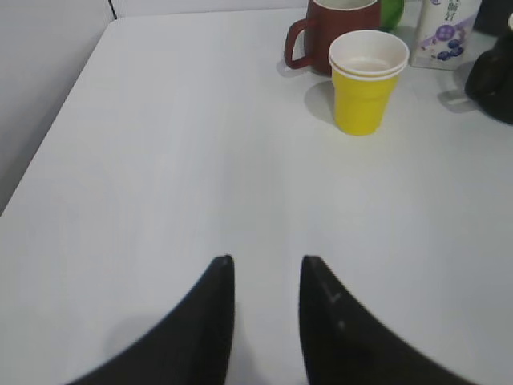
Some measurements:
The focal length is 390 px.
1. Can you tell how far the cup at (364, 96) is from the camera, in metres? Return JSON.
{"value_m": 0.367}
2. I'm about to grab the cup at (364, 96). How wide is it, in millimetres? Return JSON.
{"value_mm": 62}
